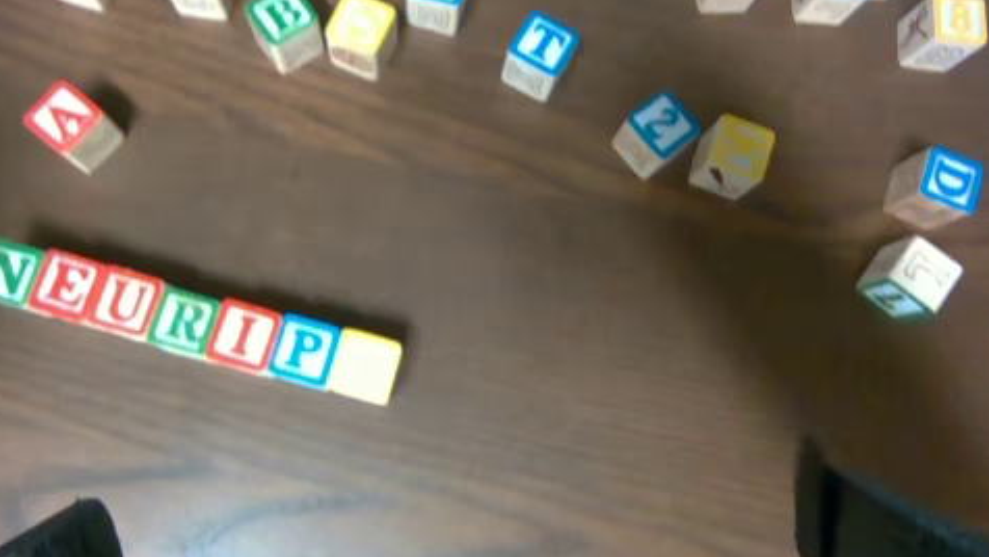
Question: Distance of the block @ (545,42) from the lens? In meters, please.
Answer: ~0.361 m.

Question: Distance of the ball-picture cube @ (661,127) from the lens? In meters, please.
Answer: ~0.355 m.

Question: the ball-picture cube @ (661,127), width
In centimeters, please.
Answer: ~4.0 cm.

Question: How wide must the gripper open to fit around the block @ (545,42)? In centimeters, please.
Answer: ~3.0 cm.

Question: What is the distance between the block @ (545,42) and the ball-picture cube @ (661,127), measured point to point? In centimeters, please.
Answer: ~7.7 cm.

